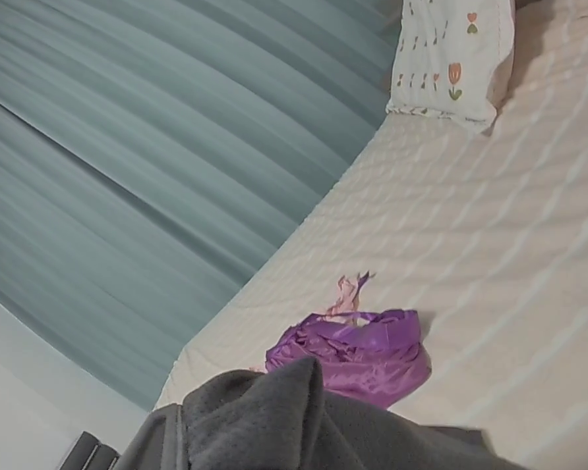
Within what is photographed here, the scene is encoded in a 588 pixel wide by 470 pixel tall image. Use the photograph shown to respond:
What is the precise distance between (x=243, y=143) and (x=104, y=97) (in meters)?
0.809

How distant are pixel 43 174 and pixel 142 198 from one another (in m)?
0.719

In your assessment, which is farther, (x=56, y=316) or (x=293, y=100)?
(x=56, y=316)

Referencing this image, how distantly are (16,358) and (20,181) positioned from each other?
1514 mm

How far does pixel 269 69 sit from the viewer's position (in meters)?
1.540

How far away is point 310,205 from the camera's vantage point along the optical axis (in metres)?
1.811

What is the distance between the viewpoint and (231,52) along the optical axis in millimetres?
1501

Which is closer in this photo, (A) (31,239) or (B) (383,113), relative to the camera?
(B) (383,113)

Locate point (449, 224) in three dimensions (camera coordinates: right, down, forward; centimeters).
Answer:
(27.7, -1.8, 61.5)

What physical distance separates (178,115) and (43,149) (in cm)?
93.6

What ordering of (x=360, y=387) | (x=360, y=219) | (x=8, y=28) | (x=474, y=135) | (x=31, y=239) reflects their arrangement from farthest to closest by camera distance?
(x=31, y=239) > (x=8, y=28) > (x=360, y=219) > (x=474, y=135) > (x=360, y=387)

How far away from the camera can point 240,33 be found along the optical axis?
1.467 m

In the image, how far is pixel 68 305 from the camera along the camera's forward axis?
215.9 cm

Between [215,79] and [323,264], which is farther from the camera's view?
[215,79]

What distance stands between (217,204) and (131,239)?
1.989 ft

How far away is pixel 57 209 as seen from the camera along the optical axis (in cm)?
183.2

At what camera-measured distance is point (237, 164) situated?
67.88 inches

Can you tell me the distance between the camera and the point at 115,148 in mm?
1676

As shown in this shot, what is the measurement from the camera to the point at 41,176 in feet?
5.691

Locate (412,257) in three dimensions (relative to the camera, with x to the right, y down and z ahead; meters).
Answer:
(0.224, 0.041, 0.656)

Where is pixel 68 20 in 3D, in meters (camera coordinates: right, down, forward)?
(-1.125, -1.191, 1.367)

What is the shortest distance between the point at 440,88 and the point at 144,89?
1398 millimetres

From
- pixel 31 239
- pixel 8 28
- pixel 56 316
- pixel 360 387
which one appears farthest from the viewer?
pixel 56 316
